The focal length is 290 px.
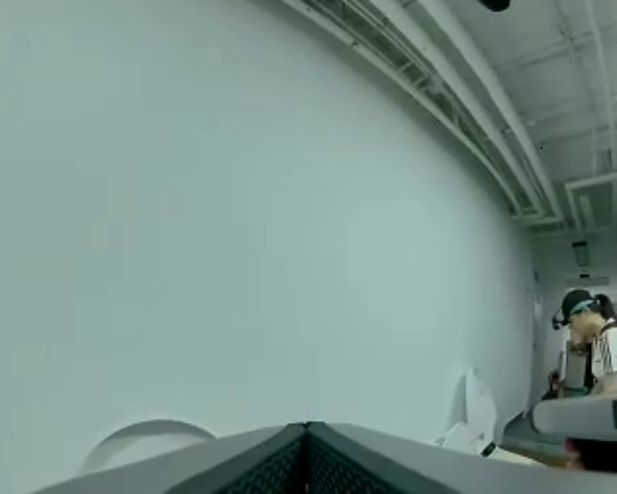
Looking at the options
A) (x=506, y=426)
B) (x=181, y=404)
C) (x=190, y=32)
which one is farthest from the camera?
(x=506, y=426)

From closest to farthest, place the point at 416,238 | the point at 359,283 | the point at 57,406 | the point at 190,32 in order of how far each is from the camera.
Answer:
the point at 57,406, the point at 190,32, the point at 359,283, the point at 416,238

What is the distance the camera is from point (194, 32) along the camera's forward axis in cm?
87.3

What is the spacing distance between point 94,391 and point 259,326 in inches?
19.22

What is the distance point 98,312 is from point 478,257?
2351mm

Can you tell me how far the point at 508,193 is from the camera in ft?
8.01

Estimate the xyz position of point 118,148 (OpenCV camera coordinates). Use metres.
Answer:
(-0.495, -0.271, 0.692)

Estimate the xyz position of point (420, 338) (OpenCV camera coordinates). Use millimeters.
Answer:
(581, 463, 1436)

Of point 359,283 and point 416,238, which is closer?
point 359,283

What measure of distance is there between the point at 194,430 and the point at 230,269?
0.46 m

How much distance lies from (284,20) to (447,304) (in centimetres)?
171.5

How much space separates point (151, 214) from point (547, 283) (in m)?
4.97

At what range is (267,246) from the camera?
36.96 inches

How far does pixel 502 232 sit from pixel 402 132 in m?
1.78

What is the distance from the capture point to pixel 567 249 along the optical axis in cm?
350.5

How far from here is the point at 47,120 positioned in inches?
22.78

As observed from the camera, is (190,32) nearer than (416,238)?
Yes

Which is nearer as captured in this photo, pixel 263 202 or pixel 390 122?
pixel 263 202

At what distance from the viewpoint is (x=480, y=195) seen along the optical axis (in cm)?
234.2

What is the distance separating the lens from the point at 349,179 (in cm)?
124.3

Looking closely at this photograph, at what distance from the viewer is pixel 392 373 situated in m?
1.26

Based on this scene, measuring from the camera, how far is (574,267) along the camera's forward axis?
340.3cm

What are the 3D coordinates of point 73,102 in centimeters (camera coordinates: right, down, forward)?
(-60.4, -39.2, 62.2)
